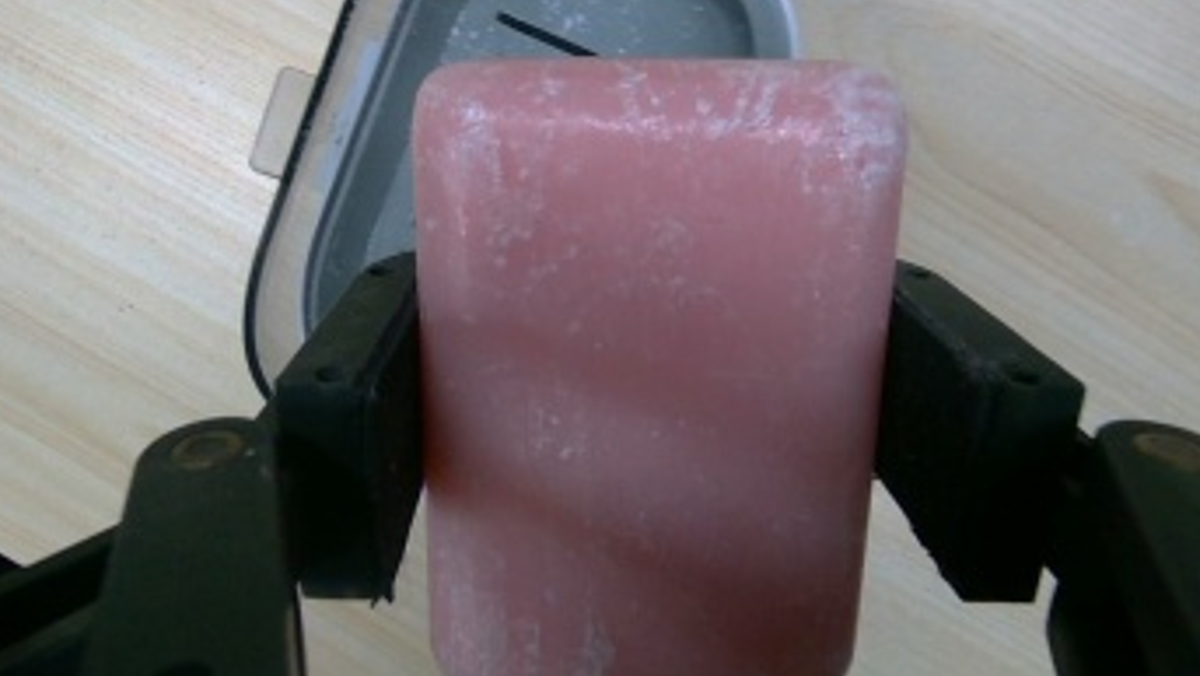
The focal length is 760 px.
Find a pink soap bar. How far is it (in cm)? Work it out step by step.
Pixel: (662, 197)
Endpoints: (428, 369), (879, 369)
Apparent size = 879 - 428 = 451 px
Physical size ≈ 4.7 cm
Distance from the camera = focal length · physical size / apparent size = 760 · 4.7 / 451 = 7.9 cm
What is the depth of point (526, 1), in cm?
16.4
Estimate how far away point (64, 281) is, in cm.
22.3
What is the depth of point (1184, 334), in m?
0.184
